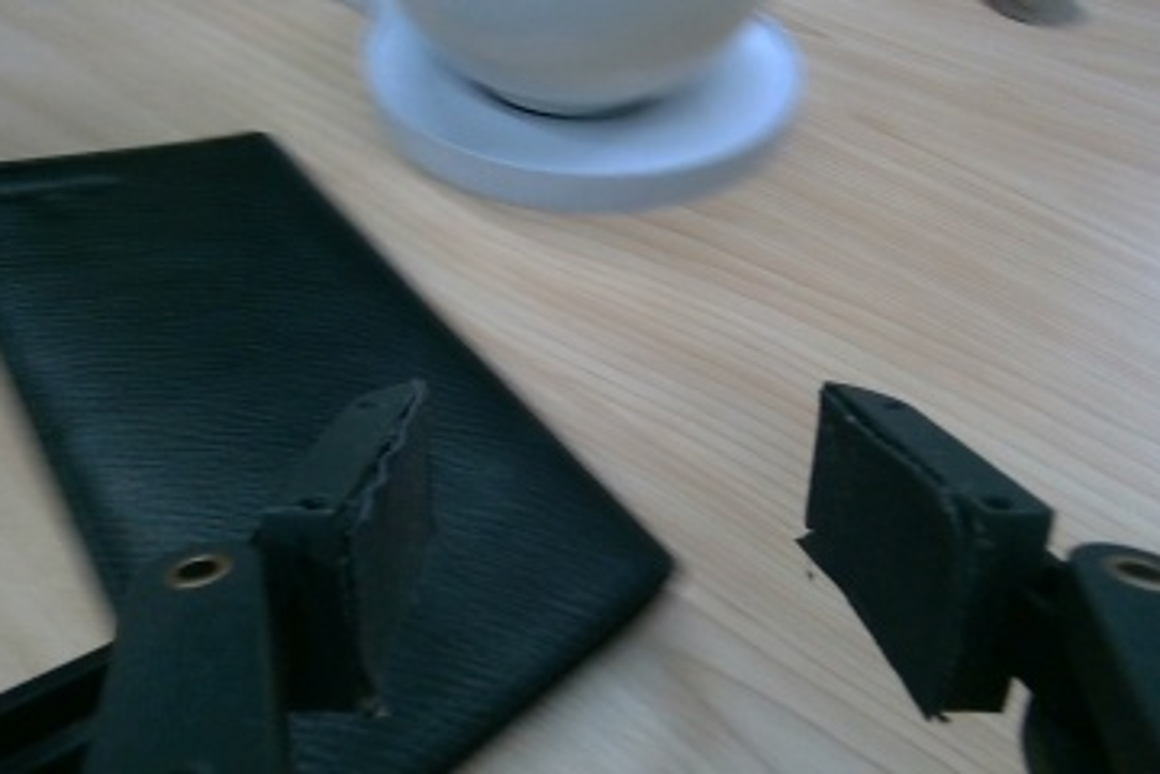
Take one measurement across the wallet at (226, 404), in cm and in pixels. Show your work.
True size ≈ 9.6 cm
Opposite edges: (84, 542), (379, 258)
Apparent size = √((379 − 84)² + (542 − 258)²) = 409 px
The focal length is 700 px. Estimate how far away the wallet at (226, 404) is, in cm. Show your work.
Distance = focal length × true size ÷ apparent size = 700 × 9.6 ÷ 409 = 16.4 cm
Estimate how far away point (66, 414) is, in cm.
15.4
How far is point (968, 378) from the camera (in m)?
0.196
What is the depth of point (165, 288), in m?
0.179
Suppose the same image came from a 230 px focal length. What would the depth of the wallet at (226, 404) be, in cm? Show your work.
Distance = focal length × true size ÷ apparent size = 230 × 9.6 ÷ 409 = 5.4 cm
